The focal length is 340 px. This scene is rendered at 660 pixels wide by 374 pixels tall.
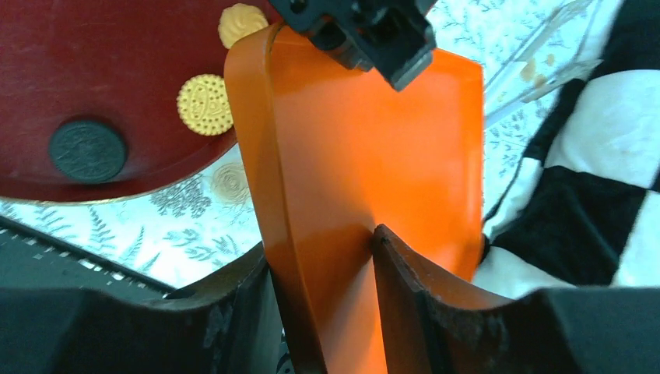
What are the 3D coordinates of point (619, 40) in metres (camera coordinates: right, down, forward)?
(0.413, -0.217, 0.480)

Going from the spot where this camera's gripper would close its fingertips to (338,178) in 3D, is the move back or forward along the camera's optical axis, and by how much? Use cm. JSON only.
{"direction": "back", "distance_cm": 2.7}

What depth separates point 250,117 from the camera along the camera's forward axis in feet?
0.293

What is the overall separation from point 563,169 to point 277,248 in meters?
0.500

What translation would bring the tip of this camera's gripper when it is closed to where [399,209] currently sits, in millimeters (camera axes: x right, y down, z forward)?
(35, -9, 23)

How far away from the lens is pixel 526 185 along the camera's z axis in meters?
0.493

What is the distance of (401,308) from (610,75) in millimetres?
575

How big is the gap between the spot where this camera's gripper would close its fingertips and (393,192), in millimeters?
38

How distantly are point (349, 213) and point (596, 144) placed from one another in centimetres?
46.7

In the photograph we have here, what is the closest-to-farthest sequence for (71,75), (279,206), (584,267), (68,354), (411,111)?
(68,354), (279,206), (411,111), (71,75), (584,267)

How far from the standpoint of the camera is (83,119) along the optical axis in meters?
0.241

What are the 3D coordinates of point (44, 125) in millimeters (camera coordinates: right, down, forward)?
(-201, -46, 232)

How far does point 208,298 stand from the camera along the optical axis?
0.072 meters

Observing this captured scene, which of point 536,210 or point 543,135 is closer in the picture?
point 536,210

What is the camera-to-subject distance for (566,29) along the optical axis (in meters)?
0.496

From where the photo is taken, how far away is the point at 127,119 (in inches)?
10.04

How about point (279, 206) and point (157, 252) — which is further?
point (157, 252)

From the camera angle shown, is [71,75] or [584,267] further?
[584,267]

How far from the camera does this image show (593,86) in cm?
47.8

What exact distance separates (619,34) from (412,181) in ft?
1.721

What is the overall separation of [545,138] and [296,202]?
53.8 cm

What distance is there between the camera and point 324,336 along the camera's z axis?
0.360 ft

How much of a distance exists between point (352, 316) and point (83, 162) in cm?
22.6

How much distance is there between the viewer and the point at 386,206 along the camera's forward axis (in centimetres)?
15.8

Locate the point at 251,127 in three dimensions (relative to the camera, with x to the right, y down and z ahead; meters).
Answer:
(-0.022, -0.017, 0.090)

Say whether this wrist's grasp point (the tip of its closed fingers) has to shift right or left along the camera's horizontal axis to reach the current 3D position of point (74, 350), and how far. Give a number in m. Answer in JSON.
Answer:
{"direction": "left", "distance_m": 0.023}

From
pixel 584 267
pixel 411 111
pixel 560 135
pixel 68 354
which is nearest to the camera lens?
pixel 68 354
